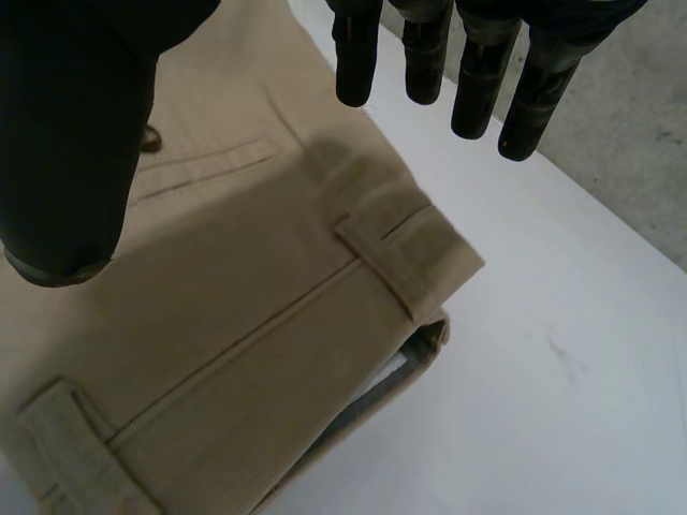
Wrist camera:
The range from the camera to the point at (521, 256) is 35.3 cm.
Between the point at (438, 405) and the point at (537, 190), the distance is 35.9 cm.
The distance from the camera to the point at (561, 468) is 22.3 cm.
Relative to the camera, the point at (466, 373) sits at a depth of 23.4 cm.
For the point at (435, 197) versus the point at (537, 190), the deeper object is the point at (537, 190).
Seen from the camera, the point at (438, 405) lies at a depth of 21.2 cm.
